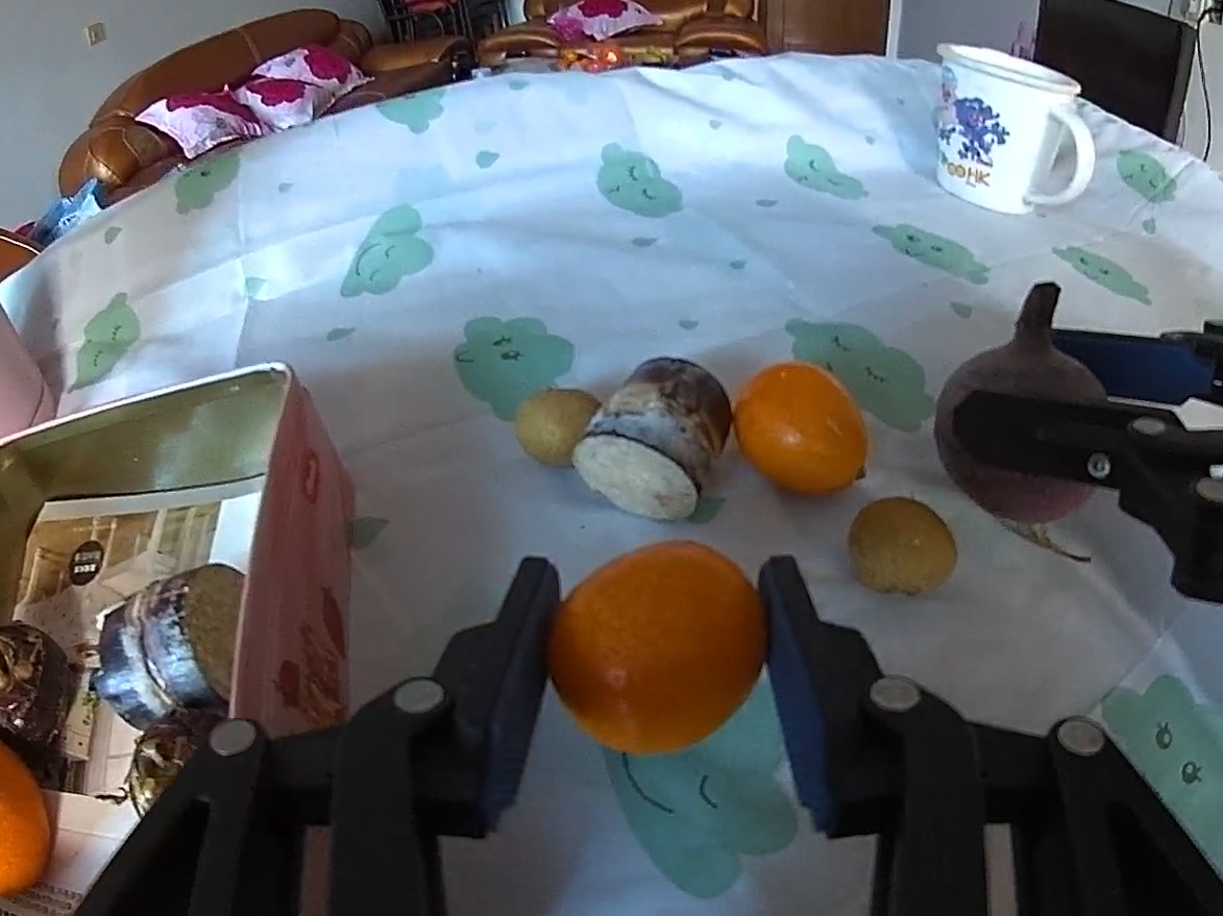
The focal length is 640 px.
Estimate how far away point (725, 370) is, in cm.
22.9
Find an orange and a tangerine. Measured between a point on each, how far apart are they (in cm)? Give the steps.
Orange: pixel (655, 644), depth ≈ 9.5 cm
Tangerine: pixel (800, 427), depth ≈ 16.9 cm
Offset across the image ≈ 5.0 cm
Depth offset = 16.9 − 9.5 = 7.4 cm
Straight-line distance = √(offset across the image² + depth offset²) = √(5.0² + 7.4²) = 8.9 cm
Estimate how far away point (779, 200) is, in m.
0.349
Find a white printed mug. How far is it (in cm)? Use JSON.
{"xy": [1002, 117], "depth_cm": 31.3}
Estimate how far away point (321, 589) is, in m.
0.140
